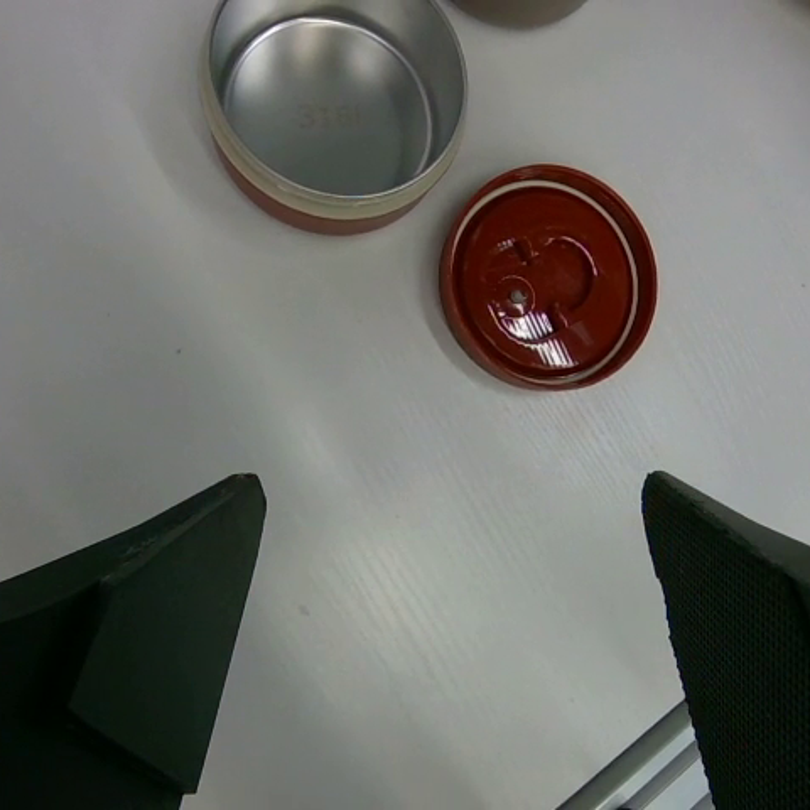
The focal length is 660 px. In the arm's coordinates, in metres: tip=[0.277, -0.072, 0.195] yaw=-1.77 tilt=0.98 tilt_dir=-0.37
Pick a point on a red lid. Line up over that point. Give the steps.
Red lid: at (547, 260)
Spot straight below the gripper: (361, 476)
Error right in the picture ≈ 0.097 m
Error up in the picture ≈ 0.112 m
Picture right, in the arm's axes = (cos(yaw), sin(yaw)) = (cos(-1.77), sin(-1.77)) = (-0.198, -0.980)
Picture up, in the arm's axes = (-sin(yaw), cos(yaw)) = (0.980, -0.198)
Move = error right × picture right + error up × picture up = 0.097 × (-0.198, -0.980) + 0.112 × (0.980, -0.198) = (0.091, -0.117) m
Target = tip + move = (0.277, -0.072) + (0.091, -0.117) = (0.368, -0.189) m
Length of the move = √(0.091² + (-0.117)²) = 0.148 m
Lined up to begin with (within 0.02 m)? 0.148 ≥ 0.02, so no
